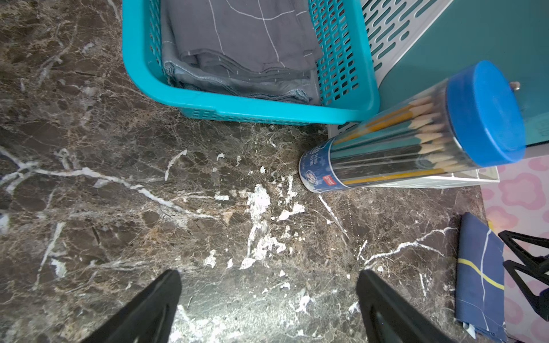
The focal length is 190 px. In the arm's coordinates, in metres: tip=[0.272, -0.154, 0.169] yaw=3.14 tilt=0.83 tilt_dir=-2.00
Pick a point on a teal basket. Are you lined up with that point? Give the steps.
Teal basket: at (347, 86)
Spot straight below the gripper: (216, 248)
Gap right in the picture: about 0.142 m
Gap up in the picture: about 0.189 m
Picture right, in the arm's axes = (cos(yaw), sin(yaw)) = (cos(3.14), sin(3.14)) = (-1.000, 0.002)
Picture up, in the arm's axes = (-sin(yaw), cos(yaw)) = (-0.002, -1.000)
Move = gap right * picture right + gap up * picture up = 0.142 * (-1.000, 0.002) + 0.189 * (-0.002, -1.000) = (-0.142, -0.189) m
Target = tip + move = (0.272, -0.154) + (-0.142, -0.189) = (0.130, -0.343) m
Length of the move = sqrt((-0.142)^2 + (-0.189)^2) = 0.236 m
Lined up (within 0.02 m)? 0.236 >= 0.02, so no
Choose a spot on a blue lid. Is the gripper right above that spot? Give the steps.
Blue lid: at (483, 106)
Spot straight below the gripper: (216, 248)
Gap right in the picture: about 0.119 m
Gap up in the picture: about 0.089 m
Picture right, in the arm's axes = (cos(yaw), sin(yaw)) = (cos(3.14), sin(3.14)) = (-1.000, 0.002)
Picture up, in the arm's axes = (-sin(yaw), cos(yaw)) = (-0.002, -1.000)
Move = gap right * picture right + gap up * picture up = 0.119 * (-1.000, 0.002) + 0.089 * (-0.002, -1.000) = (-0.119, -0.089) m
Target = tip + move = (0.272, -0.154) + (-0.119, -0.089) = (0.153, -0.243) m
Length of the move = sqrt((-0.119)^2 + (-0.089)^2) = 0.149 m
Lined up (within 0.02 m)? 0.149 >= 0.02, so no
